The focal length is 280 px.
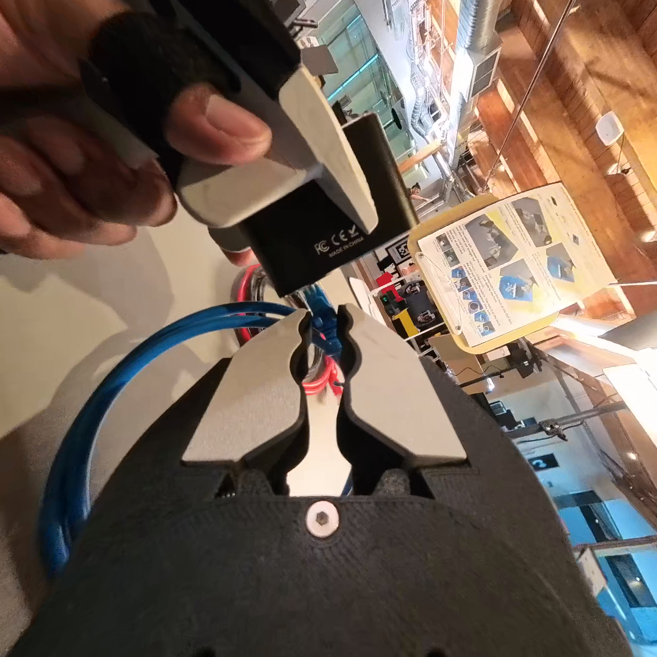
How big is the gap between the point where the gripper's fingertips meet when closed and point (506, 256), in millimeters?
657

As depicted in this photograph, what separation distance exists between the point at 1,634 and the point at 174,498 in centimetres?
8.4

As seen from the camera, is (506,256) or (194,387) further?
(506,256)

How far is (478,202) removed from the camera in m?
0.656

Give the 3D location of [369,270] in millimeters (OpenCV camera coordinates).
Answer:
(303, -424, 2025)

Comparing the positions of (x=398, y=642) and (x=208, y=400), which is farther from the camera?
(x=208, y=400)

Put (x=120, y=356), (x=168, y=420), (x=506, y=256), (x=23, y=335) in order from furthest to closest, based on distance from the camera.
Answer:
(x=506, y=256) → (x=120, y=356) → (x=23, y=335) → (x=168, y=420)

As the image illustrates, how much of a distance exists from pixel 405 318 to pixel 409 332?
0.355 ft

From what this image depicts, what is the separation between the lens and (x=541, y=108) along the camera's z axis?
11.887 feet

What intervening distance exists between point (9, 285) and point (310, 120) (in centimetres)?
13.7

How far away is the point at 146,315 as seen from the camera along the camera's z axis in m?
0.161

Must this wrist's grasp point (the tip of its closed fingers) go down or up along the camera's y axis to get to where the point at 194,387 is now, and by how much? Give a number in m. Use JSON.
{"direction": "down", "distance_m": 0.026}

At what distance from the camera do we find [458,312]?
0.646 m

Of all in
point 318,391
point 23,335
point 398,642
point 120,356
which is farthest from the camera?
point 318,391

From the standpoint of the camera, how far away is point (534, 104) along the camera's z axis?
3.642 metres

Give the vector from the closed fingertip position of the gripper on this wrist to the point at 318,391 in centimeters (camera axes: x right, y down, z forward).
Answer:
(-0.9, 7.1, 13.1)

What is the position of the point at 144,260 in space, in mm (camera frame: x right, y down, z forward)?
(-117, -43, 176)

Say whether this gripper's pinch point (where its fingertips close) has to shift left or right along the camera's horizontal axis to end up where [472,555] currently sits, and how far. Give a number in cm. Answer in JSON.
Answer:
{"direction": "right", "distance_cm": 2.5}

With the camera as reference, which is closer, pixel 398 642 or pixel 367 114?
pixel 398 642

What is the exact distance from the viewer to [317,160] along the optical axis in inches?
3.70

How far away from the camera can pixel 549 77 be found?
355.3 cm

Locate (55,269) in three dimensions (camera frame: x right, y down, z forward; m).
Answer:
(-0.129, -0.028, 0.131)

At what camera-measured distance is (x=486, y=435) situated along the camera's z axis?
0.069m

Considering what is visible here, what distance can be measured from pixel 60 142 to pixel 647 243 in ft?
16.965

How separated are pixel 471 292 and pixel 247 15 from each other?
0.668 m

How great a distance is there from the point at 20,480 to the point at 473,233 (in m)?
0.761

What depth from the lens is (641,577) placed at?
463.2cm
